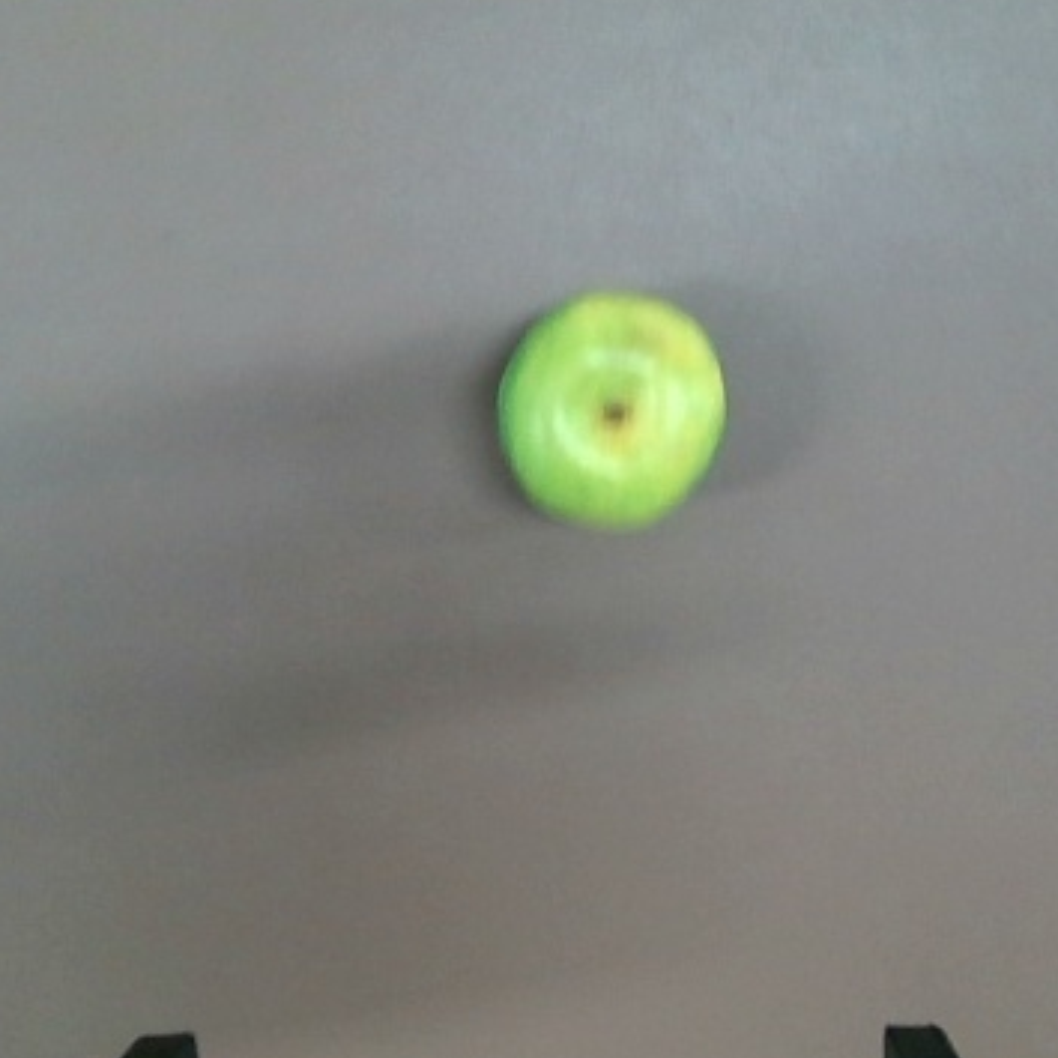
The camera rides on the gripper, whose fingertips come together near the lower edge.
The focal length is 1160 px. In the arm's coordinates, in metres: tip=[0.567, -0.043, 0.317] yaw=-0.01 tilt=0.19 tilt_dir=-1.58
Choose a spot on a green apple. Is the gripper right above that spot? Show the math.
Green apple: pixel (608, 387)
Going straight down, the gripper lands at: (583, 536)
Error right in the picture ≈ 0.010 m
Error up in the picture ≈ 0.066 m
Picture right, in the arm's axes = (cos(yaw), sin(yaw)) = (cos(-0.01), sin(-0.01)) = (1.000, -0.010)
Picture up, in the arm's axes = (-sin(yaw), cos(yaw)) = (0.010, 1.000)
Move = error right × picture right + error up × picture up = 0.010 × (1.000, -0.010) + 0.066 × (0.010, 1.000) = (0.011, 0.066) m
Goal = tip + move = (0.567, -0.043) + (0.011, 0.066) = (0.578, 0.023) m
Length of the move = √(0.011² + 0.066²) = 0.067 m
Lined up (within 0.02 m)? 0.067 ≥ 0.02, so no
